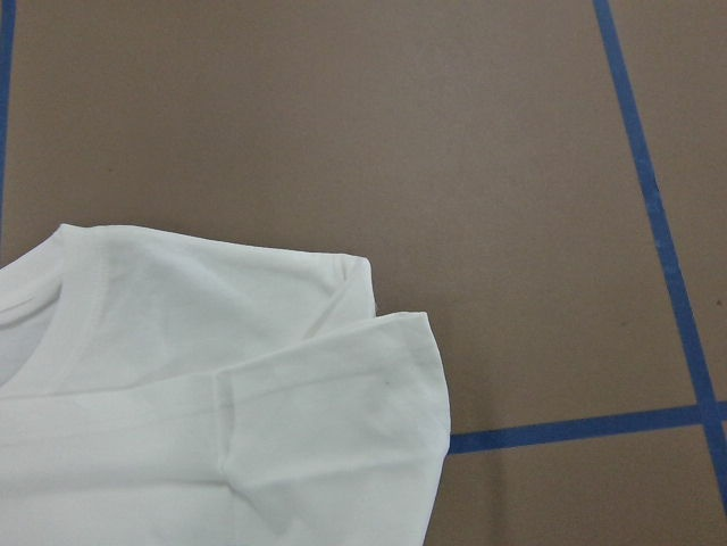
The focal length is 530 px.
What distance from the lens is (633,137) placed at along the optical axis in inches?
12.53

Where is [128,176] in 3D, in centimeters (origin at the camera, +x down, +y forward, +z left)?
(-5.9, 32.6, 14.6)

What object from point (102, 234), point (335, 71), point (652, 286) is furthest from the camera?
point (335, 71)

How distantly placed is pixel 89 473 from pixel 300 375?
0.402ft

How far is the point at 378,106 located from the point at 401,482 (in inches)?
8.71

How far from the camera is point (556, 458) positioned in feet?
0.90

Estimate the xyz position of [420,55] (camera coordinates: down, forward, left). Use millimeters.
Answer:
(-139, 339, -36)

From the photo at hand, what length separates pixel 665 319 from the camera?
0.29 meters

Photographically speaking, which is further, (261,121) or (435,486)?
(261,121)

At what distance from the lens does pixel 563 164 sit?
315 mm

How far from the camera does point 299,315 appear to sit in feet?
0.98

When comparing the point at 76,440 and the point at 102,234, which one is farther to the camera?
the point at 102,234

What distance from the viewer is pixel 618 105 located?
324 mm

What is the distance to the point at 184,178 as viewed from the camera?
1.063 feet

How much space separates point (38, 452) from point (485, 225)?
10.96 inches

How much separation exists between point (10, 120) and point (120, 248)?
0.12 m

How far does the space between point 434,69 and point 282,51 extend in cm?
10.0

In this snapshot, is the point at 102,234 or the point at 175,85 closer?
the point at 102,234

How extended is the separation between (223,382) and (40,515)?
4.52 inches

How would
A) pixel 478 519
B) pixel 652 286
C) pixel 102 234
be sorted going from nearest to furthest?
pixel 478 519, pixel 652 286, pixel 102 234

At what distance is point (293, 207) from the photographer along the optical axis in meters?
0.32

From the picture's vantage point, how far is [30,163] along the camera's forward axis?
33.2cm

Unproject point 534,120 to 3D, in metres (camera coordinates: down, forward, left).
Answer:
(-0.093, 0.324, -0.105)
